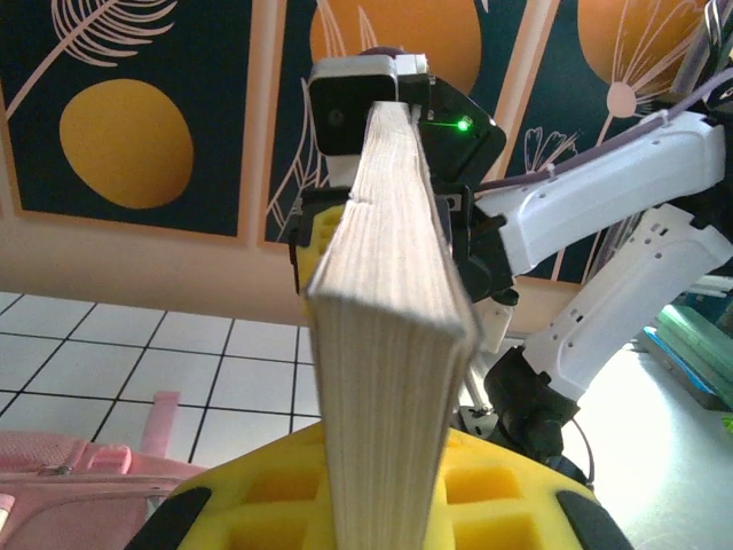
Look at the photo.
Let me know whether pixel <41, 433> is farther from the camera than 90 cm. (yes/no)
no
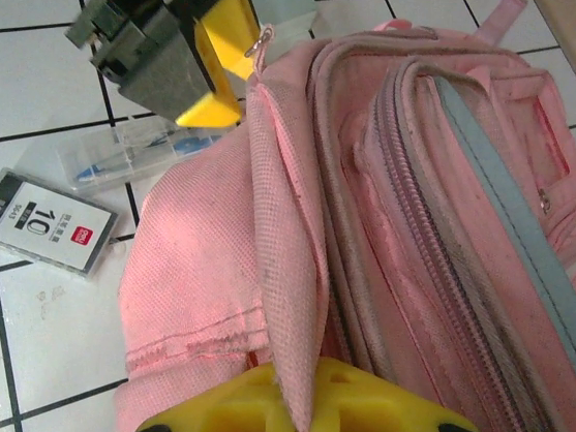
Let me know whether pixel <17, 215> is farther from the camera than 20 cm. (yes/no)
yes
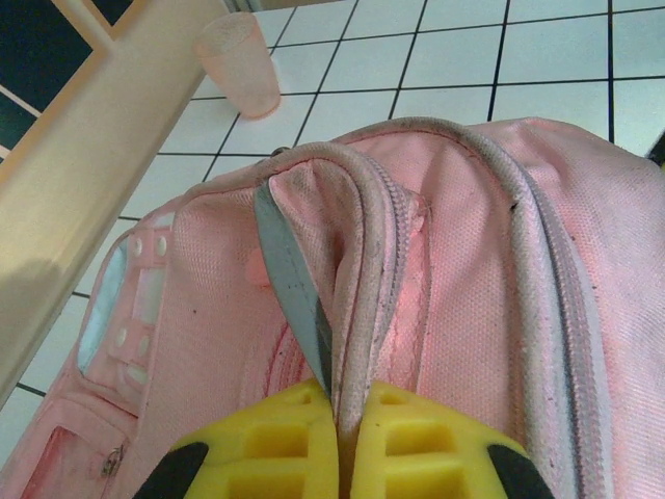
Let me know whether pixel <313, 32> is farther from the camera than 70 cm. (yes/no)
no
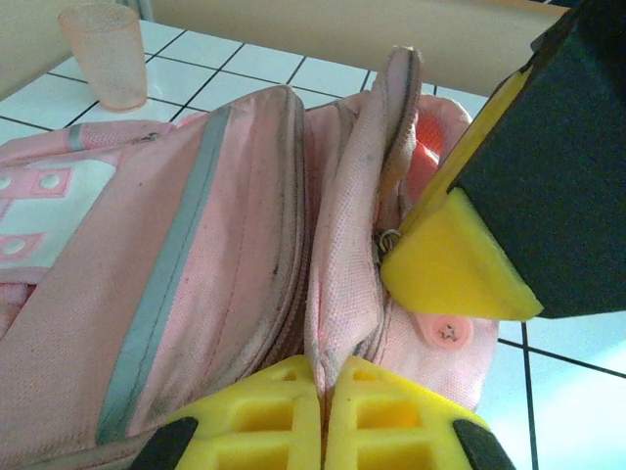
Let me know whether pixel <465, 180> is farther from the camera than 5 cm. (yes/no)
yes
